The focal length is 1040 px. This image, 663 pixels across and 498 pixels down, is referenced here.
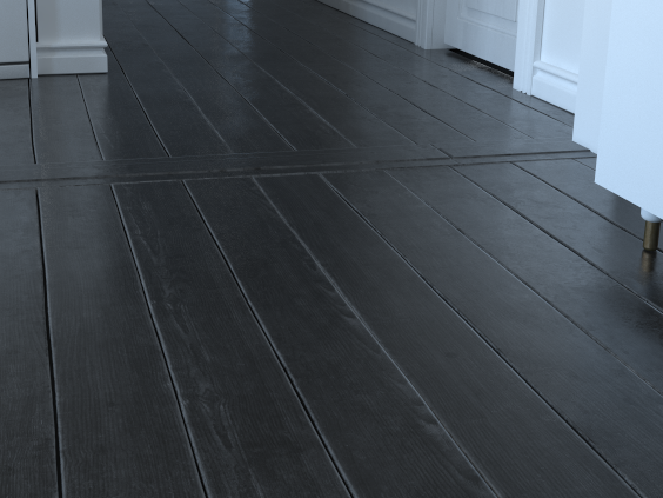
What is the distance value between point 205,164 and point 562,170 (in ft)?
2.95

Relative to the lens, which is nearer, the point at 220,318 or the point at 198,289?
the point at 220,318

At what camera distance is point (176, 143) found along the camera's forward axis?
2.81 meters

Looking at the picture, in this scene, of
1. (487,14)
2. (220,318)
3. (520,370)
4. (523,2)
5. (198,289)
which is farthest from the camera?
(487,14)

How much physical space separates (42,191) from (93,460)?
1.17 metres

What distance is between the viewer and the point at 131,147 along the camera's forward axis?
2.75 metres

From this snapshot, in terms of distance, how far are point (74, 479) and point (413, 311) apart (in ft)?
2.37

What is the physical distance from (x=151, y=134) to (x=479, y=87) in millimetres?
1273

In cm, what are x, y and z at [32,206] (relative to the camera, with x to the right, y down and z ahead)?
(-67, -9, 226)

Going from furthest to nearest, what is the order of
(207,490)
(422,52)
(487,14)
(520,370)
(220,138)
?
(422,52) > (487,14) > (220,138) > (520,370) > (207,490)

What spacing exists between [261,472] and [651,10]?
44.8 inches

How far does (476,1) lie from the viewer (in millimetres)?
4006

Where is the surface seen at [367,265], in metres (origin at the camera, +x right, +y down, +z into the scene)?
(0.07, 0.03, 2.01)

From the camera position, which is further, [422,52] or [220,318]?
[422,52]

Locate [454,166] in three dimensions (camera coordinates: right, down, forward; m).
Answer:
(0.31, -0.21, 2.68)

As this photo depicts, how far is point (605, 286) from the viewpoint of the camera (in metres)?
1.96

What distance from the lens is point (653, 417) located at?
1.52 m

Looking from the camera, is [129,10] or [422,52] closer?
[422,52]

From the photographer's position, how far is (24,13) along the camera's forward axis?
349cm

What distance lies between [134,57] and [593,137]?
195cm

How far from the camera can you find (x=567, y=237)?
2.21 metres

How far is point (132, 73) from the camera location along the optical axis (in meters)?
3.70

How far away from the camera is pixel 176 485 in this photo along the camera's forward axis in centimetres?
129
